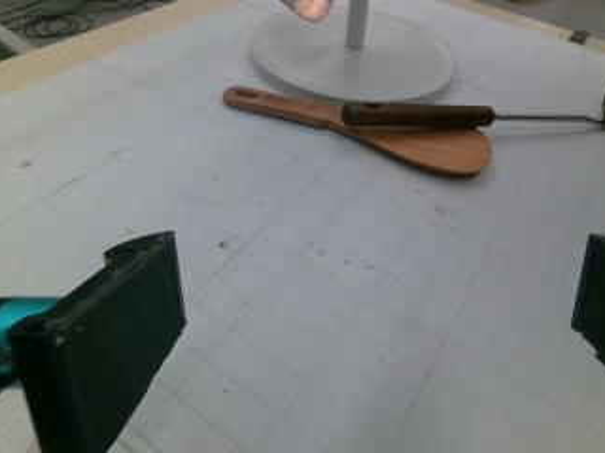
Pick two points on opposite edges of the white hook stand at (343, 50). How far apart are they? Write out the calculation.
Real size ≈ 20.1 cm
Endpoints: (252, 50), (449, 50)
Size in pixels = 449 - 252 = 197 px
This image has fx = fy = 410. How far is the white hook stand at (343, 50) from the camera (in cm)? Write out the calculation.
Distance from the camera = focal length × real size / size in pixels = 410 × 20.1 / 197 = 41.8 cm
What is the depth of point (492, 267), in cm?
25.1
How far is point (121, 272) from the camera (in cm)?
7.2
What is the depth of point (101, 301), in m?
0.065
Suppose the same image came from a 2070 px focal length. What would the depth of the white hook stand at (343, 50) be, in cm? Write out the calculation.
Distance from the camera = focal length × real size / size in pixels = 2070 × 20.1 / 197 = 211.2 cm
